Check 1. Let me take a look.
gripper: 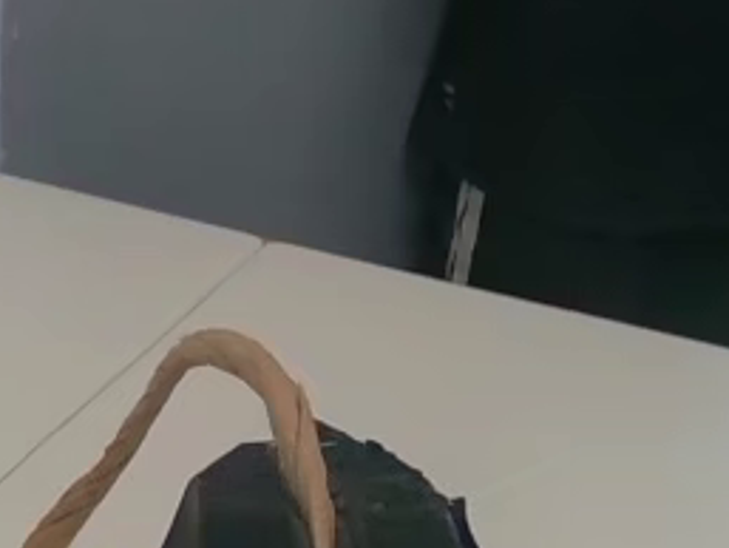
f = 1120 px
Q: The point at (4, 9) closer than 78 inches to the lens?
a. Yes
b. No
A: a. Yes
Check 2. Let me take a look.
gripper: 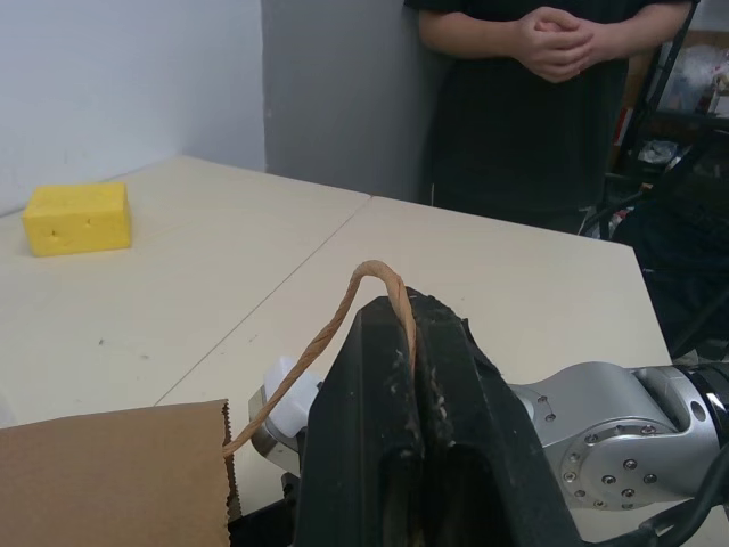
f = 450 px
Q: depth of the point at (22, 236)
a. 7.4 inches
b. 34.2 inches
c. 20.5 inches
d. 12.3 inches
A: c. 20.5 inches
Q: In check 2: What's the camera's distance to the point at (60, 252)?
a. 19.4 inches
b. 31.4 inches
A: a. 19.4 inches
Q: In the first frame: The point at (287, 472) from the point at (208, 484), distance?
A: 0.2 inches
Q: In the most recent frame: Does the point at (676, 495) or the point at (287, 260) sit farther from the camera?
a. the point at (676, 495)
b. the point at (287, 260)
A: b. the point at (287, 260)
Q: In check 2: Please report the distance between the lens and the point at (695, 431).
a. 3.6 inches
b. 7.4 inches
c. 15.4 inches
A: b. 7.4 inches
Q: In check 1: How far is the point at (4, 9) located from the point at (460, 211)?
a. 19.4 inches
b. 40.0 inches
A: a. 19.4 inches
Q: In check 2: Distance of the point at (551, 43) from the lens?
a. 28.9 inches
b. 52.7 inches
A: a. 28.9 inches
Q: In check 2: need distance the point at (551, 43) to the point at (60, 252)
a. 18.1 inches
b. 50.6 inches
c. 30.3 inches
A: c. 30.3 inches
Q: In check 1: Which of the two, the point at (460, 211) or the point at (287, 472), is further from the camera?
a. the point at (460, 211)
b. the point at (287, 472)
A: a. the point at (460, 211)
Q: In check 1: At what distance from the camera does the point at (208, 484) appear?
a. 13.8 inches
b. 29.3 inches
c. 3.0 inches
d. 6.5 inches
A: c. 3.0 inches
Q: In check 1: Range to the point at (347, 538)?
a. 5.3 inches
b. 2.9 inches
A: b. 2.9 inches
